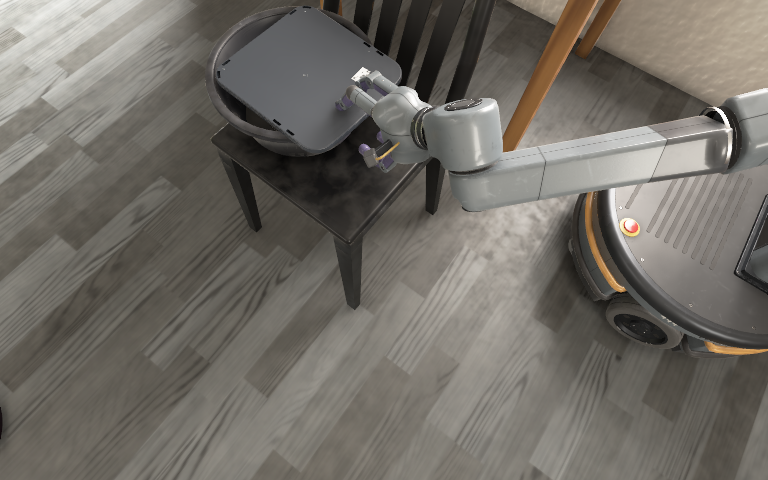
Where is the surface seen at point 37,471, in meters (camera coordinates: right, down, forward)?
(-0.805, 0.538, 0.989)

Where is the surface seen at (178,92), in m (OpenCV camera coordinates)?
(-0.689, -0.494, 1.427)

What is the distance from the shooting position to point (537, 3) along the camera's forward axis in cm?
159.3

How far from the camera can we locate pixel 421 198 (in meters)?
1.305

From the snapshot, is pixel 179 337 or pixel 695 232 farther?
pixel 179 337

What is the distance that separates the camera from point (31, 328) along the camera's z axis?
1113mm

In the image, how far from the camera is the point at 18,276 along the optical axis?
1.165 metres

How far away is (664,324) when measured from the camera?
3.309 ft

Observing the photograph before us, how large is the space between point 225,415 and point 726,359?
1.324 meters

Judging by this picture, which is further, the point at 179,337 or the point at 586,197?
the point at 586,197

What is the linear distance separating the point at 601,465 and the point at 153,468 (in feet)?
3.519

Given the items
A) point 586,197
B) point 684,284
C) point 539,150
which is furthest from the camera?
point 586,197

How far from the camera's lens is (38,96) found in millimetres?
1399

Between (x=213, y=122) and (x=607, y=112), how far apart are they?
1.326 meters

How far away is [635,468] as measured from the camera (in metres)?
1.038

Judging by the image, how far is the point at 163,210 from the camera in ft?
4.126

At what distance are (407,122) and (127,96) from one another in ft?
4.067

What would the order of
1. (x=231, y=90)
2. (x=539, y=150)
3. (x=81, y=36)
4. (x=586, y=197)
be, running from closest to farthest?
(x=539, y=150) → (x=231, y=90) → (x=586, y=197) → (x=81, y=36)

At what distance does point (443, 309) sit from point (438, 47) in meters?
0.667

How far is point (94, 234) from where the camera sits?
4.004ft

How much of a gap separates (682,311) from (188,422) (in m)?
1.170

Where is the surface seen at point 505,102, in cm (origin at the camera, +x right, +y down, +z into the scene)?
(41.7, -47.2, 146.3)
